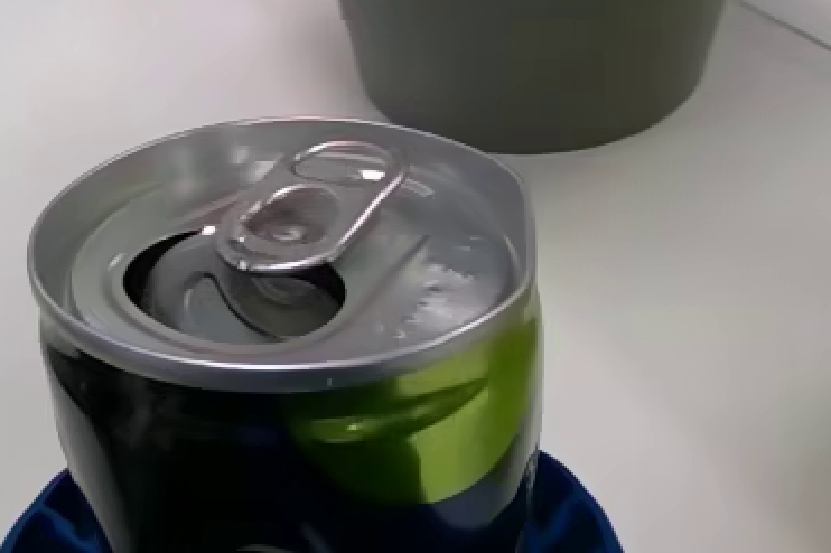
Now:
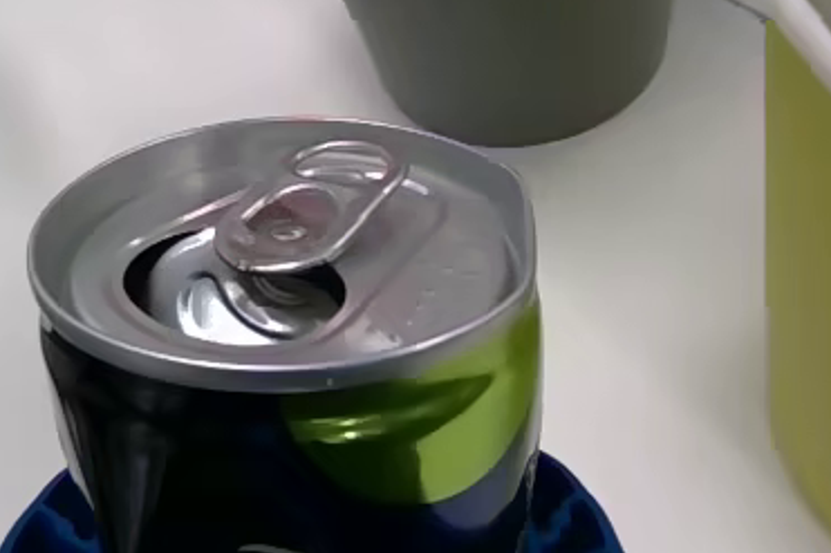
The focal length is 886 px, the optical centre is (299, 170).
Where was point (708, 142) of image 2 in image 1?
[763, 169]
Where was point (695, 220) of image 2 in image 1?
[749, 256]
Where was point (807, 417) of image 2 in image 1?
out of view
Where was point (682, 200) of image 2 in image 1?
[730, 231]
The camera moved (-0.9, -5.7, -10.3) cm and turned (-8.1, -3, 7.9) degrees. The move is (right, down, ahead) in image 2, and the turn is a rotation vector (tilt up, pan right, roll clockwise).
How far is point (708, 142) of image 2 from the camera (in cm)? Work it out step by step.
Same point in image 1: (763, 169)
Lens distortion: small
Corrected for the turn = (763, 169) rotated by (8.1, 3, -7.9) degrees = (818, -29)
Disparity in y = -29 - 142 = -171 px
Pixels from centre = -29 - 170 = -199 px
Depth = (focal length · move down - pixels from centre · move ahead) / disparity = (886 · (-5.7) - (-199) · (-10.3)) / (-171) = (-5050.2 - 2049.7) / (-171) = -7099.9 / (-171) = 41.5 cm
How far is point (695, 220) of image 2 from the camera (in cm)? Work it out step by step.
Same point in image 1: (749, 256)
Lens distortion: small
Corrected for the turn = (749, 256) rotated by (8.1, 3, -7.9) degrees = (809, 64)
Disparity in y = 64 - 220 = -156 px
Pixels from centre = 64 - 170 = -106 px
Depth = (focal length · move down - pixels from centre · move ahead) / disparity = (886 · (-5.7) - (-106) · (-10.3)) / (-156) = (-5050.2 - 1091.8) / (-156) = -6142 / (-156) = 39.4 cm
